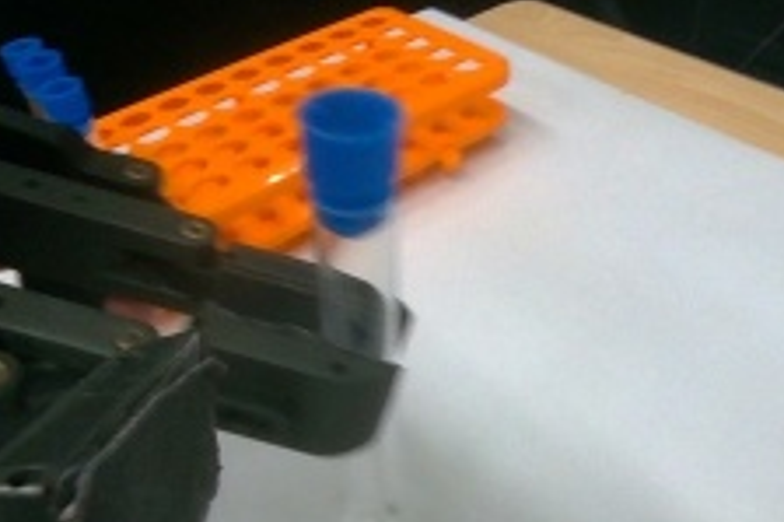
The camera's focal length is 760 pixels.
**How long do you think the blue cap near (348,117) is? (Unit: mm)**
I'd say 22 mm.

